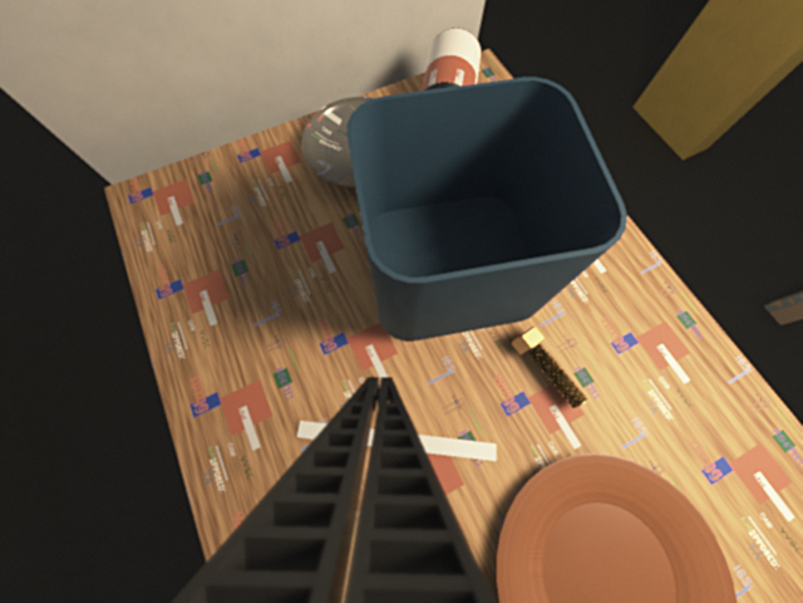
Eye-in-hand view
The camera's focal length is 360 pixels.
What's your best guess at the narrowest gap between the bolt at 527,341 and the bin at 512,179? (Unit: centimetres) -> 1.2
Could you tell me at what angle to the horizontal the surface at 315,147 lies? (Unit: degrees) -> 28
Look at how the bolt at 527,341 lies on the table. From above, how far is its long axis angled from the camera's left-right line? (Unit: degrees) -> 56
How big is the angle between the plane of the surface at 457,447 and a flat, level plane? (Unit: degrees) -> 0
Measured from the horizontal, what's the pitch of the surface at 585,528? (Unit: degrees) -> 0
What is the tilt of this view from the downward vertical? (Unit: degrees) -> 20
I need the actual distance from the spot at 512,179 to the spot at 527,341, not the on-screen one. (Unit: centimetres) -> 19.7
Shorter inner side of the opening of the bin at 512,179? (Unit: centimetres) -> 17.1
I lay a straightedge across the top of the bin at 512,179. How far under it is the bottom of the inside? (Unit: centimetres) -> 16.9
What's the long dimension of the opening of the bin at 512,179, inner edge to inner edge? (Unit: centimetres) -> 19.3
